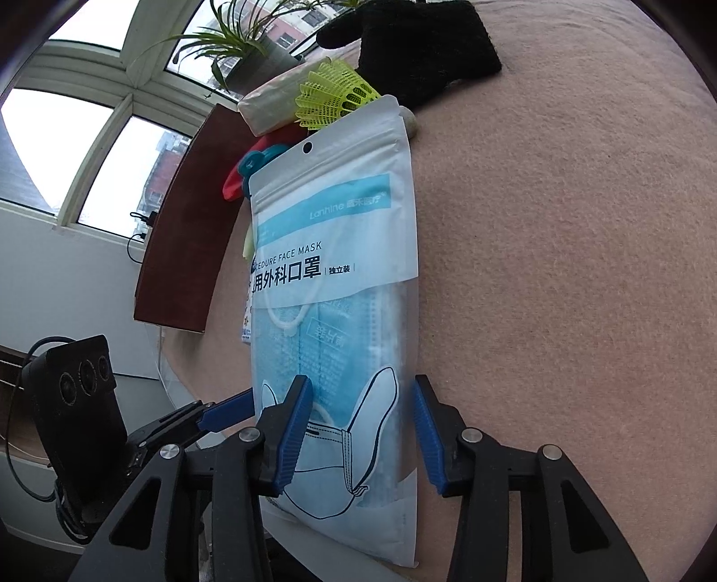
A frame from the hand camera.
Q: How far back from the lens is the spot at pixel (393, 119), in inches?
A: about 4.4 in
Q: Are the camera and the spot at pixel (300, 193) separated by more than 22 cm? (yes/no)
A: no
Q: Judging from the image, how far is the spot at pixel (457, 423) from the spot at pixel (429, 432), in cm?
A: about 1.0 cm
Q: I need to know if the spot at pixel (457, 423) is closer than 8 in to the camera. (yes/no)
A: yes
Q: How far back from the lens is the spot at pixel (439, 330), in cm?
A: about 12.2 cm
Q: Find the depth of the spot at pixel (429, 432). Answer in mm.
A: about 81 mm
